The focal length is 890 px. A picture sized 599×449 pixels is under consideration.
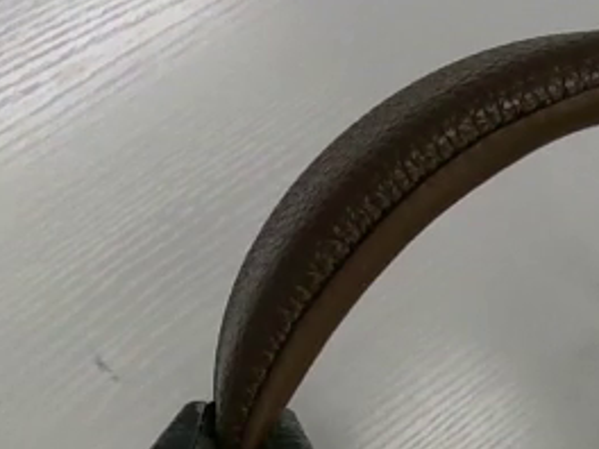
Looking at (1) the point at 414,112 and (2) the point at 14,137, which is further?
(2) the point at 14,137

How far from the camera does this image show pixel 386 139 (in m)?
0.123

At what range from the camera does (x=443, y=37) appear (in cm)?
37.9

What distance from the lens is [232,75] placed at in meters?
0.341

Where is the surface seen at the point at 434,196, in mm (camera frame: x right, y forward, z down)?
(18, 118, -3)

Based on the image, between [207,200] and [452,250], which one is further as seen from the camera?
[452,250]

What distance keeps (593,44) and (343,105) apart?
0.767 feet

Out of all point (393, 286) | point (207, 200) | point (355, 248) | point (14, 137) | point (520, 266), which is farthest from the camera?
point (520, 266)

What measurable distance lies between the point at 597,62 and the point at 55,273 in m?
0.223

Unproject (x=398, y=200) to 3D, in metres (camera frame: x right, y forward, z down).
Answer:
(0.013, 0.118, -0.003)

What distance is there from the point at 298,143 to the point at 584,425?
17.1cm

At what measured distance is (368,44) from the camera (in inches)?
14.37

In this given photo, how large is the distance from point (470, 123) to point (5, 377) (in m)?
0.221

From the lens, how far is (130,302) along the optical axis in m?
0.312

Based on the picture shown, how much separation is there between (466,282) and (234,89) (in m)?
0.121

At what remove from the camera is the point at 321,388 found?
0.333m

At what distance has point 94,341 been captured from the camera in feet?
1.000

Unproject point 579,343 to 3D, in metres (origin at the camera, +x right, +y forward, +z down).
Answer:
(0.120, 0.380, 0.051)

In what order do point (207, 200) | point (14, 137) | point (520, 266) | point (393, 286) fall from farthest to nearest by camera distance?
point (520, 266)
point (393, 286)
point (207, 200)
point (14, 137)

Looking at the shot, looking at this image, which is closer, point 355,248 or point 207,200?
point 355,248

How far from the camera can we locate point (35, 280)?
0.301 metres

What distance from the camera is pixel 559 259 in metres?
0.383

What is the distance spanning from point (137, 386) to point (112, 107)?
0.100m
